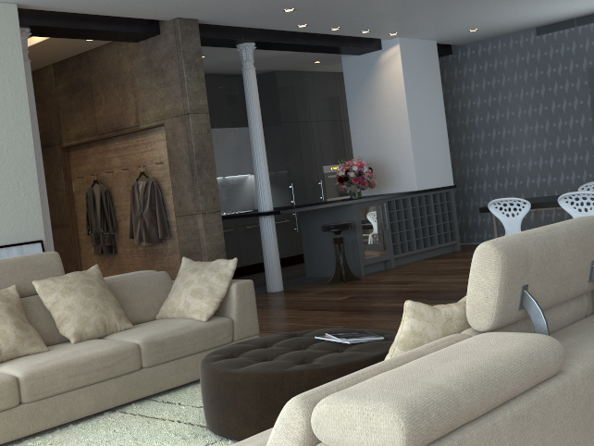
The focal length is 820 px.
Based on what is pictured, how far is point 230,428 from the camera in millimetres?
3828

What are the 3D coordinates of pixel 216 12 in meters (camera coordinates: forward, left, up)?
(8.08, 0.80, 2.10)

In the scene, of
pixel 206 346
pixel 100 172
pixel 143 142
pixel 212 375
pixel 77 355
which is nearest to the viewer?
pixel 212 375

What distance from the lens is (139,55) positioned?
8.53m

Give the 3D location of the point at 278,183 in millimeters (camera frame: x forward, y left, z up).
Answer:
(12685, 297, 610)

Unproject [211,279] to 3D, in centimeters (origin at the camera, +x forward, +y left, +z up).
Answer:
(543, 57, -38)

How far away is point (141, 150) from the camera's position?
885 centimetres

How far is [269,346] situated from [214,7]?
14.7 feet

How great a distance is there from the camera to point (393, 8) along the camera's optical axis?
9.04 metres

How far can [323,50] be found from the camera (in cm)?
1060

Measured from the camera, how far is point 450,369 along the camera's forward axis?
1.95 m

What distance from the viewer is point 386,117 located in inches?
442

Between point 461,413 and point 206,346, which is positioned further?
point 206,346

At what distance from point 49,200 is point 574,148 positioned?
705 centimetres

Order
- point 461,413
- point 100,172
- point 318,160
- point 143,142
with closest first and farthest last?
point 461,413, point 143,142, point 100,172, point 318,160

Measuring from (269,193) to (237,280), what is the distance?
404cm

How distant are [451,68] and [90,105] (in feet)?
19.2

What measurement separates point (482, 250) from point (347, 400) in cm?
78

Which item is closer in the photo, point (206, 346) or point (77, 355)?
point (77, 355)

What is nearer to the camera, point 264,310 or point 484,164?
point 264,310

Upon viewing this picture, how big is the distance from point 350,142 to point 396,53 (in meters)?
2.90

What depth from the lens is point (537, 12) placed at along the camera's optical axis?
10.4 m

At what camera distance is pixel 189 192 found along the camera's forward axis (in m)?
8.23
